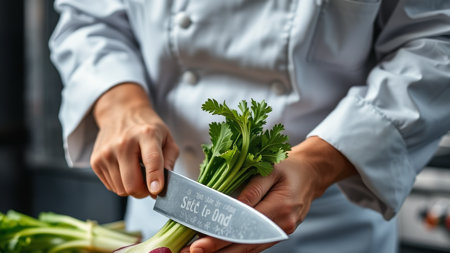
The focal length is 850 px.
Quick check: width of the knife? approximately 1.8 in
